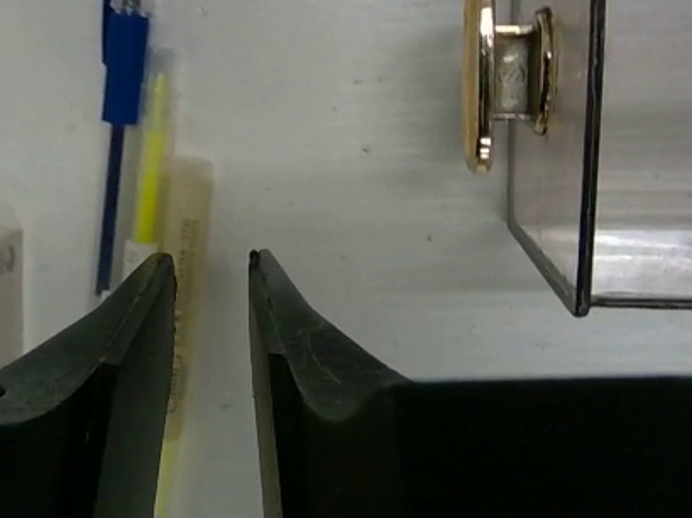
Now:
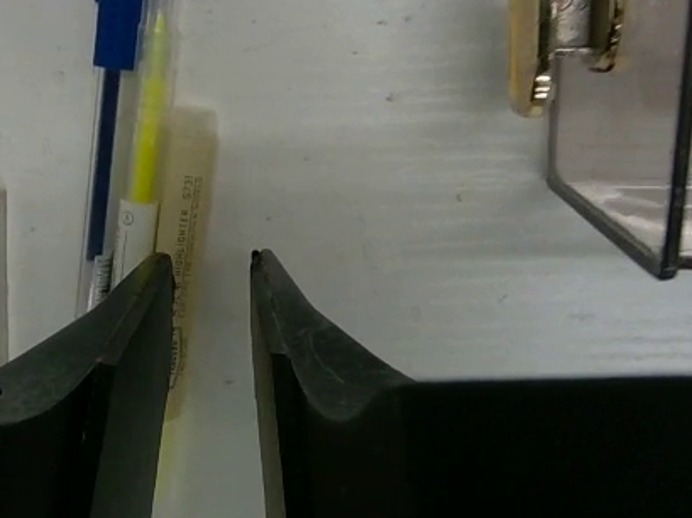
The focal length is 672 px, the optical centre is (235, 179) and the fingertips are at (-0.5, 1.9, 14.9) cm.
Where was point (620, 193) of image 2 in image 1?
[559, 235]
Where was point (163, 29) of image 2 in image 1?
[163, 88]
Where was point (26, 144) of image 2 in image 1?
[40, 190]
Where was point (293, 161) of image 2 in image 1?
[280, 204]
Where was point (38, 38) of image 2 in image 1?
[51, 94]
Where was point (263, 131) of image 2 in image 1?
[253, 178]
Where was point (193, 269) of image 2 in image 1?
[192, 303]
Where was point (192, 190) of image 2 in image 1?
[189, 232]
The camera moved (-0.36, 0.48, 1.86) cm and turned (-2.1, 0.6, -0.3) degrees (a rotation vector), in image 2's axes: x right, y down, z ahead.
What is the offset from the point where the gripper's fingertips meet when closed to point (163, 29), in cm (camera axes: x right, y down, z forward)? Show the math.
Same point in image 1: (163, 88)
Lens distortion: small
Corrected for the turn = (163, 88) rotated by (2.1, -0.6, 0.3) degrees = (156, 62)
Disparity in y = 62 - 29 = 33 px
Pixels from centre = 62 - 179 = -117 px
Depth = (focal length × move down - pixels from centre × move ahead) / disparity = (672 × 0.48 - (-117) × 1.86) / 33 = (322.56 - (-217.62)) / 33 = 540.18 / 33 = 16.4 cm
Right of the camera = (x - centre x) × depth / focal length = (163 - 235) × 16.4 / 672 = -1.8 cm
Down from the camera = (y - centre y) × depth / focal length = (29 - 179) × 16.4 / 672 = -3.7 cm
From the fingertips = (right, down, depth) - fingertips = (-1.8, -3.7, 16.4) - (-0.5, 1.9, 14.9) = (-1.3, -5.6, 1.5) cm
Between the fingers? no
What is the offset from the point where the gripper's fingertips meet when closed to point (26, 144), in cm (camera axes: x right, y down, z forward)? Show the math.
Same point in image 1: (40, 190)
Lens distortion: small
Corrected for the turn = (40, 190) rotated by (2.1, -0.6, 0.3) degrees = (32, 164)
Disparity in y = 164 - 144 = 20 px
Pixels from centre = 164 - 179 = -15 px
Depth = (focal length × move down - pixels from centre × move ahead) / disparity = (672 × 0.48 - (-15) × 1.86) / 20 = (322.56 - (-27.9)) / 20 = 350.46 / 20 = 17.5 cm
Right of the camera = (x - centre x) × depth / focal length = (26 - 235) × 17.5 / 672 = -5.4 cm
Down from the camera = (y - centre y) × depth / focal length = (144 - 179) × 17.5 / 672 = -0.9 cm
From the fingertips = (right, down, depth) - fingertips = (-5.4, -0.9, 17.5) - (-0.5, 1.9, 14.9) = (-4.9, -2.8, 2.6) cm
Between the fingers? no
